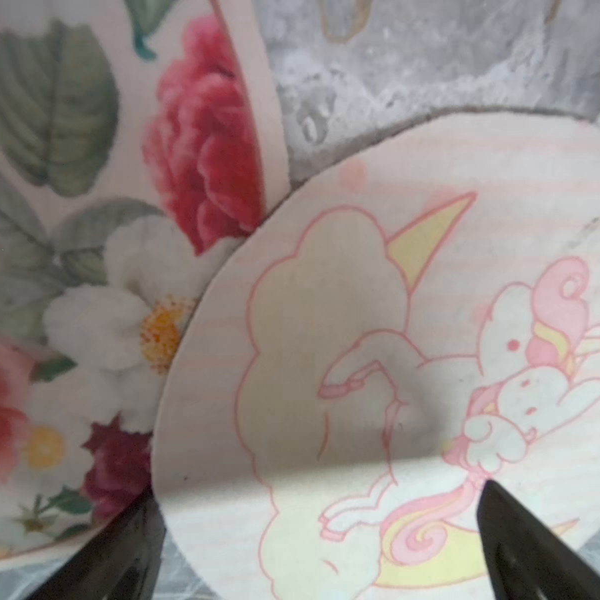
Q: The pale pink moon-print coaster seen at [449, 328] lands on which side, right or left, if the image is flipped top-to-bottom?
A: right
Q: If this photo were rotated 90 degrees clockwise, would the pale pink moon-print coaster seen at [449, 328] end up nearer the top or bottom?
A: bottom
